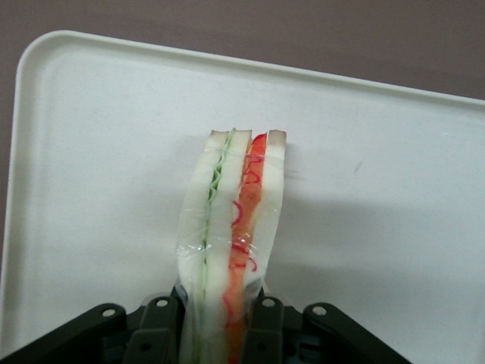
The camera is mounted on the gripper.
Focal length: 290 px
Relative to my fingers, the tray at (99, 190) is on my left.
The depth at the sandwich at (231, 220) is 0.13 m.
The forward distance from the fingertips along the tool axis to the tray at (99, 190) is 0.06 m.
